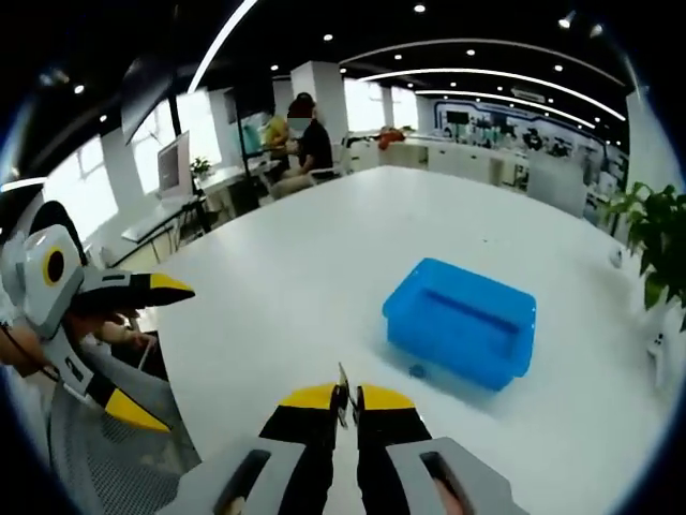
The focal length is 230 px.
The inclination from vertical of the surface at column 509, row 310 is 9 deg.
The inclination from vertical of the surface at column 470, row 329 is 89 deg.
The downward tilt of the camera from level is 33 deg.
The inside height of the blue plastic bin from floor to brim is 4.9 cm.
